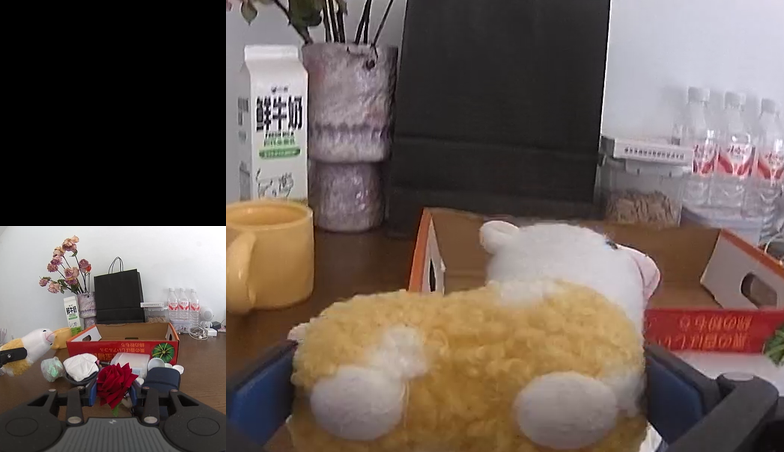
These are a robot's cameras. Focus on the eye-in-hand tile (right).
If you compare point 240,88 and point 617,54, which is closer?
point 240,88

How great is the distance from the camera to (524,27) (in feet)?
2.15

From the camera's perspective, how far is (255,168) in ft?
1.97

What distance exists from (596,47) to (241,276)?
0.48m

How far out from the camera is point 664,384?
12.3cm

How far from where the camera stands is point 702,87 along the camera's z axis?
31.00 inches

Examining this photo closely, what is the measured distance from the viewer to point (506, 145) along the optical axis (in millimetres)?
685

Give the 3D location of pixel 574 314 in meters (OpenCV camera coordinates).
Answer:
(0.016, 0.021, 0.130)

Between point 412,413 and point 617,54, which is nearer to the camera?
point 412,413

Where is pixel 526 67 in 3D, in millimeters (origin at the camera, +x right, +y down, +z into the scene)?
(28, -194, 664)

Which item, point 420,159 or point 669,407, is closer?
point 669,407

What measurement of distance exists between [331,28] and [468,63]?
176 mm

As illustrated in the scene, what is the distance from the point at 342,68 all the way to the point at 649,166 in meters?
0.39

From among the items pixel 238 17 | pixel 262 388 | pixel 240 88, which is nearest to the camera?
pixel 262 388

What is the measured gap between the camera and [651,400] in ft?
0.42

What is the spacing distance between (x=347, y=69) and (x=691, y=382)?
0.61 meters

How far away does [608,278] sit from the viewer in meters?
0.17

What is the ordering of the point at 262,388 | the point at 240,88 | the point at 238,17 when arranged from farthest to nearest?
the point at 238,17 > the point at 240,88 > the point at 262,388

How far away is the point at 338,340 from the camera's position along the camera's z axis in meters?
0.12

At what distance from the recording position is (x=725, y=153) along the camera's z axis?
0.77 meters

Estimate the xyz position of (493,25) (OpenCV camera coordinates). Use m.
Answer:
(-0.012, -0.245, 0.654)

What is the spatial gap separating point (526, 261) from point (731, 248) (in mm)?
451

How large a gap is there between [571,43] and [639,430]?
59.5 centimetres
